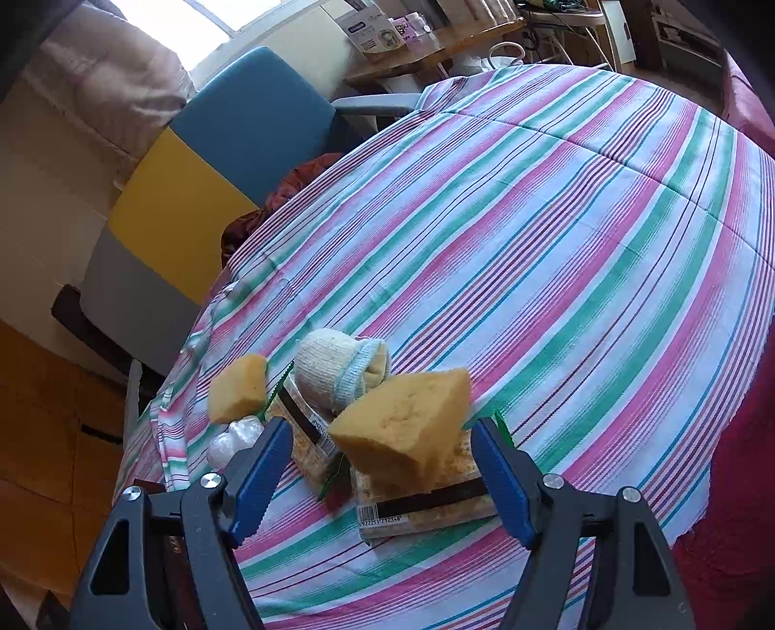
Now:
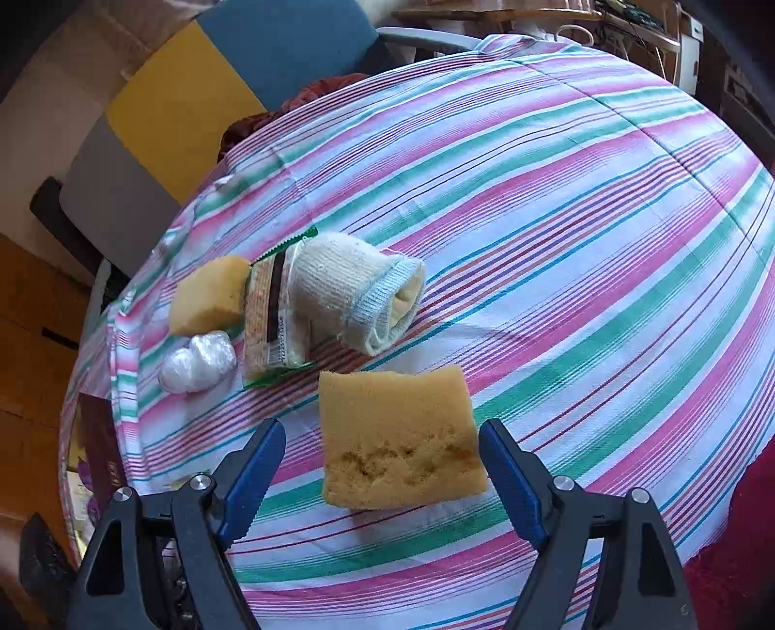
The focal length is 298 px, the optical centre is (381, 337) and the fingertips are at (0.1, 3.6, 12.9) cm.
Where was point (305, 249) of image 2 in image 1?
[298, 350]
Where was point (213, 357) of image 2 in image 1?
[249, 436]
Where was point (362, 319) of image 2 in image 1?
[343, 397]
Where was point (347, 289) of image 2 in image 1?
[329, 377]
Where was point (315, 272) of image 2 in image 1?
[307, 368]
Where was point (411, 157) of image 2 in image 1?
[375, 241]
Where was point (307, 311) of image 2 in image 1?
[310, 397]
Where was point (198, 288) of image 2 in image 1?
[228, 383]
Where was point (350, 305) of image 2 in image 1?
[334, 388]
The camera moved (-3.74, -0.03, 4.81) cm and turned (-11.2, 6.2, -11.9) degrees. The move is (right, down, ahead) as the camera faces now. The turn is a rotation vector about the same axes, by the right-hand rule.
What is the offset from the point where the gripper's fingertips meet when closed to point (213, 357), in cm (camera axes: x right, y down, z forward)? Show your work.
In image 1: (249, 436)
Lens distortion: too large to triangulate
Estimated depth ≈ 19.2 cm
Right of the camera ≈ -12.2 cm
Down from the camera ≈ 1.4 cm
From the fingertips = (right, down, depth) - fingertips = (-12.2, 1.4, 19.2) - (0.1, 3.6, 12.9) = (-12.3, -2.2, 6.3) cm
Would the fingertips close on that exact spot? no
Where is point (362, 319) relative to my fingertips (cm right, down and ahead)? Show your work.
In image 1: (343, 397)
Lens distortion: small
Without the rotation = (343, 397) rotated by (11.2, -6.2, 11.9) degrees = (305, 326)
Shift in x = 305 - 362 = -57 px
Pixels from centre = 305 - 381 = -76 px
Depth = (focal length * move right - pixels from centre * move ahead) / shift = (298 * (-3.74) - (-76) * 4.81) / (-57) = (-1114.52 - (-365.56)) / (-57) = -748.96 / (-57) = 13.1 cm
Right of the camera = (x - centre x) * depth / focal length = (362 - 381) * 13.1 / 298 = -0.8 cm
Down from the camera = (y - centre y) * depth / focal length = (319 - 337) * 13.1 / 298 = -0.8 cm
From the fingertips = (right, down, depth) - fingertips = (-0.8, -0.8, 13.1) - (0.1, 3.6, 12.9) = (-0.9, -4.4, 0.2) cm
Would the fingertips close on that exact spot? no
